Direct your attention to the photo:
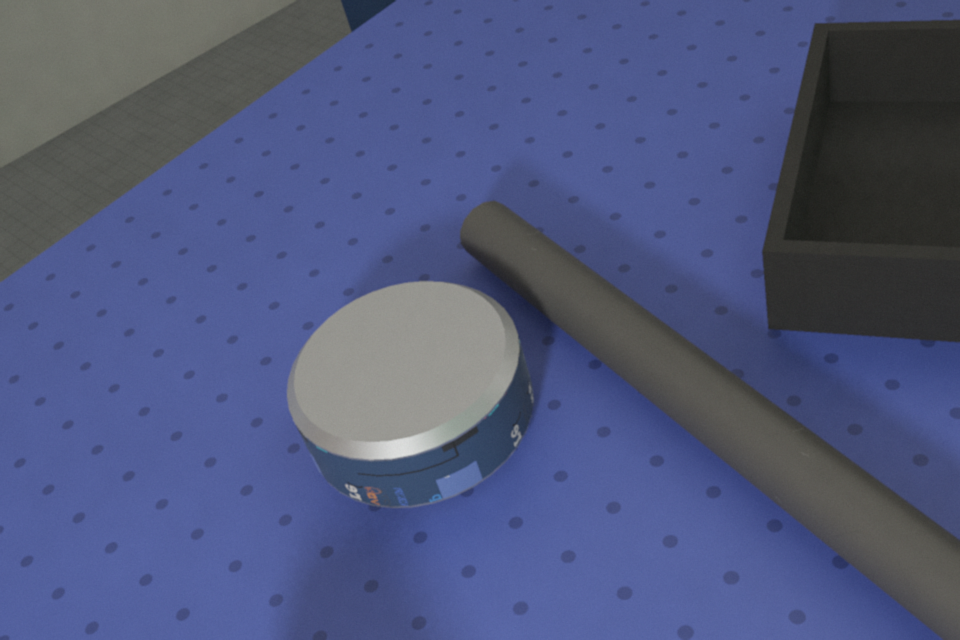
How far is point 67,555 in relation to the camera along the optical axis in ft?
1.425

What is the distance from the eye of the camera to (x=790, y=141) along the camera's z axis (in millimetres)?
449

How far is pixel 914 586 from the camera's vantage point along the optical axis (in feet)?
1.080

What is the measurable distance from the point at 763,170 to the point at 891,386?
0.130 metres

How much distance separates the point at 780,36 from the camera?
22.37 inches

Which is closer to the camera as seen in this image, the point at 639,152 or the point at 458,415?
the point at 458,415

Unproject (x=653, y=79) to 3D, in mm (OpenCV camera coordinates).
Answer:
(83, -115, 566)

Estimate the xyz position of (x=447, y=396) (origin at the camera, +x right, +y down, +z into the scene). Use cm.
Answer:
(-1.1, 2.6, 40.0)

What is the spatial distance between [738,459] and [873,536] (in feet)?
0.169

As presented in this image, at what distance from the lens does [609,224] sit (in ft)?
1.635

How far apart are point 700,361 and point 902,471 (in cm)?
7.3

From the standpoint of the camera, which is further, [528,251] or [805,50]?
[805,50]

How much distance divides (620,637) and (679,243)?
0.586 feet

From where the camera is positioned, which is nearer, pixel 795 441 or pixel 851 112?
pixel 795 441

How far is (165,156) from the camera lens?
7.444 ft

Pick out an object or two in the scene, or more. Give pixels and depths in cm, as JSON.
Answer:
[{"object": "can", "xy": [412, 394], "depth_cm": 40.4}]

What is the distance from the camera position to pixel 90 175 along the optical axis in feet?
7.482

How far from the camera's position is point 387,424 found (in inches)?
15.62
